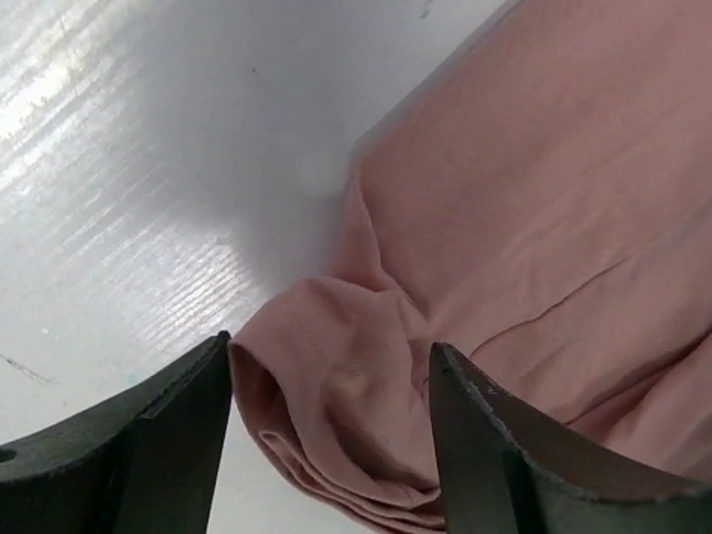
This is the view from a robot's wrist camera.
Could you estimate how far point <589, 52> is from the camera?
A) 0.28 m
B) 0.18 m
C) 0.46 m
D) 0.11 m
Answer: B)
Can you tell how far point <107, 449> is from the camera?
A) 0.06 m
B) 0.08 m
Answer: B)
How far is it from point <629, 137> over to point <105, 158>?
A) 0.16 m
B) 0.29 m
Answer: A)
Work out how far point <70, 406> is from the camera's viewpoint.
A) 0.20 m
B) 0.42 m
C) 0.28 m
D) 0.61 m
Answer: A)
